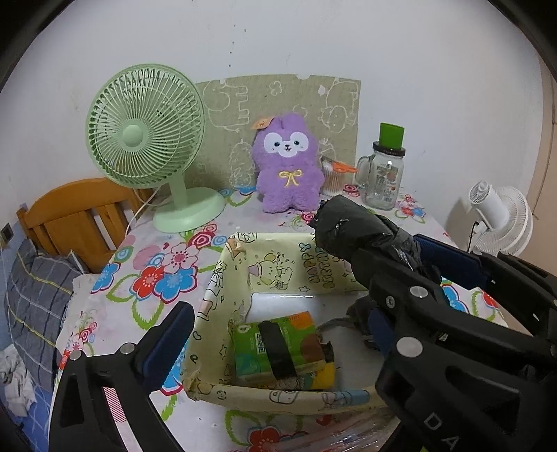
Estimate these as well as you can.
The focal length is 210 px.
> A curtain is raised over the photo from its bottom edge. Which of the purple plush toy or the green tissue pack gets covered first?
the green tissue pack
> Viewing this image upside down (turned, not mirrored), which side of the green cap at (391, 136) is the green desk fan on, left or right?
right
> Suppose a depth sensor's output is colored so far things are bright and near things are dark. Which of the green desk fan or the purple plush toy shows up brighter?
the purple plush toy
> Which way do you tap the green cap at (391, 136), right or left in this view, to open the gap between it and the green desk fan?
right
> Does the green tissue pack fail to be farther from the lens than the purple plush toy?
yes
